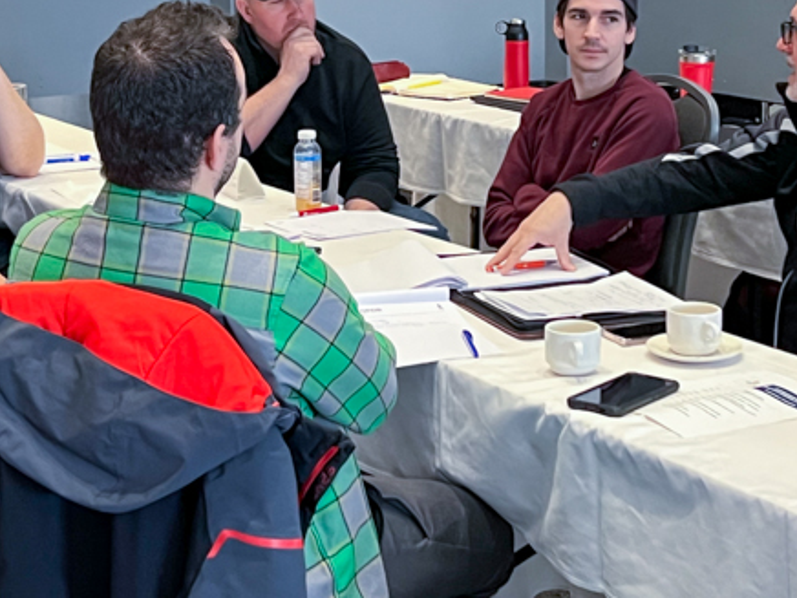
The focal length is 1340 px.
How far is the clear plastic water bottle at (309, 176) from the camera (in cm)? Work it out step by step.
Edge pixels: (307, 128), (307, 210)
Actual size ≈ 16.6 cm
Size in pixels = 210 − 128 = 82 px
Distance from the camera = focal length × actual size / size in pixels = 1340 × 16.6 / 82 = 271.3 cm
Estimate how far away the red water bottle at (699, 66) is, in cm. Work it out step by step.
Edge pixels: (705, 46), (705, 91)
Actual size ≈ 13.3 cm
Size in pixels = 91 − 46 = 45 px
Distance from the camera = focal length × actual size / size in pixels = 1340 × 13.3 / 45 = 396.0 cm
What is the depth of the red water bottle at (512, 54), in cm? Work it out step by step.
Edge pixels: (510, 19), (520, 88)
Actual size ≈ 23.8 cm
Size in pixels = √((520 − 510)² + (88 − 19)²) = 70 px
Distance from the camera = focal length × actual size / size in pixels = 1340 × 23.8 / 70 = 455.6 cm
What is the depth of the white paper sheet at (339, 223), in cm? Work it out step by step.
Edge pixels: (265, 227), (434, 228)
Actual size ≈ 32.5 cm
Size in pixels = √((434 − 265)² + (228 − 227)²) = 169 px
Distance from the camera = focal length × actual size / size in pixels = 1340 × 32.5 / 169 = 257.7 cm
